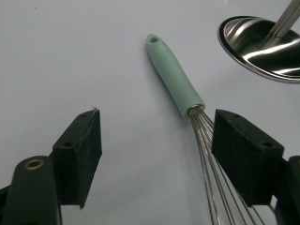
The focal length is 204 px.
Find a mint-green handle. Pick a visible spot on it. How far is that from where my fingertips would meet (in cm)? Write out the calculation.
Where the fingertips would meet: pixel (153, 126), depth ≈ 11.4 cm
Mint-green handle: pixel (174, 81), depth ≈ 19.8 cm
Ahead = object depth - fingertip depth = 19.8 - 11.4 = 8.4 cm
Right of the fingertips ≈ 2.8 cm
Down from the fingertips ≈ -3.7 cm
Straight-line distance = sqrt(ahead^2 + right^2 + down^2) = sqrt(8.4^2 + 2.8^2 + (-3.7)^2) = 9.6 cm
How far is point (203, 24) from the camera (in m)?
0.304
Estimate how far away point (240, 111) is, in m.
0.214
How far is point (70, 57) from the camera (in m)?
0.232
